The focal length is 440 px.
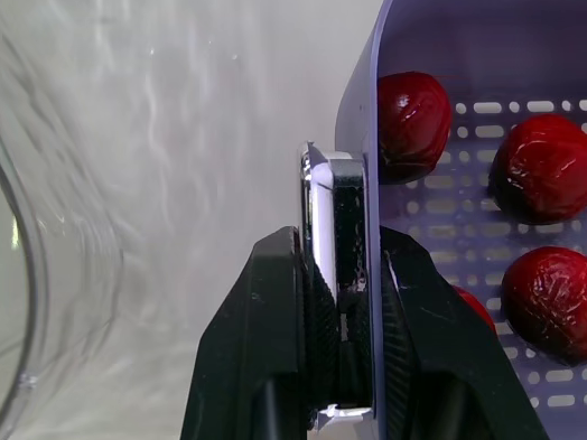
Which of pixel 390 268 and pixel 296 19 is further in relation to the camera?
pixel 296 19

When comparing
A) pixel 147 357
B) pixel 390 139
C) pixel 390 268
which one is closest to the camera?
pixel 390 268

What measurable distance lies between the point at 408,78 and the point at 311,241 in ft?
0.21

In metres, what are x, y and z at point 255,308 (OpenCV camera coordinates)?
(-0.006, 0.013, 0.067)

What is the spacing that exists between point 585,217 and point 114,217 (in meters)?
0.15

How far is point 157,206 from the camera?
0.15 m

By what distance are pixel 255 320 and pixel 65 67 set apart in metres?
0.13

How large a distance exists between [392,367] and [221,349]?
0.084ft

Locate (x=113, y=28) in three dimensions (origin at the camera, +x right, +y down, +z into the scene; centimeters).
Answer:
(-6.2, -6.6, 14.7)

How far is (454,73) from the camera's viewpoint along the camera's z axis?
13.1 cm

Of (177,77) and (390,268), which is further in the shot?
(177,77)

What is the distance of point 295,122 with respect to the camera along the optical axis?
0.491ft

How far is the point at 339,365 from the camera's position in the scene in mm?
72

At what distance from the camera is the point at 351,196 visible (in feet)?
0.24

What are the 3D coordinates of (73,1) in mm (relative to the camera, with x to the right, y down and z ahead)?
(-76, -75, 146)

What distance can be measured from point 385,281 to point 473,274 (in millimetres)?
75

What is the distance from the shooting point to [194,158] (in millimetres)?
147

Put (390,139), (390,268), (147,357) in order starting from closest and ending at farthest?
(390,268), (390,139), (147,357)

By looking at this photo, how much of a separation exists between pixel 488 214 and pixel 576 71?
0.05m

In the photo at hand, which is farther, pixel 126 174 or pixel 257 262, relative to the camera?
pixel 126 174

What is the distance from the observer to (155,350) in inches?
5.67

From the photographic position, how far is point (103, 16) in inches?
5.77

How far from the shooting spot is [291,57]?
151mm
